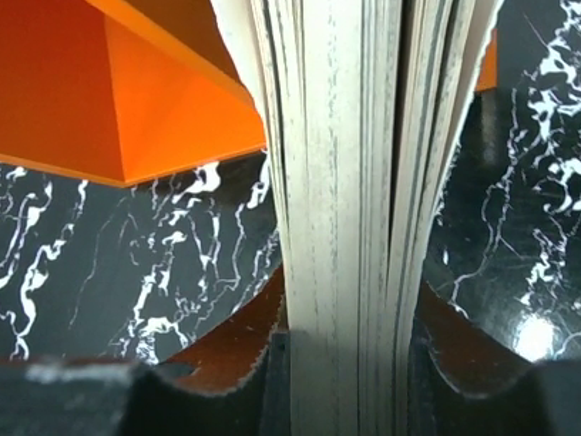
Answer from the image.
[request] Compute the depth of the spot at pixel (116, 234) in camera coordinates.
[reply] About 53.3 cm
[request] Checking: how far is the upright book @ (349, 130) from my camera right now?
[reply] About 8.5 cm
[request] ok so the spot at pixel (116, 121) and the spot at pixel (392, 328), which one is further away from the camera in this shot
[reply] The spot at pixel (116, 121)
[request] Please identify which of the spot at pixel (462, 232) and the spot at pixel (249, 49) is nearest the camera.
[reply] The spot at pixel (249, 49)
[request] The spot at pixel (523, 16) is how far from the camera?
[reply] About 42.1 cm
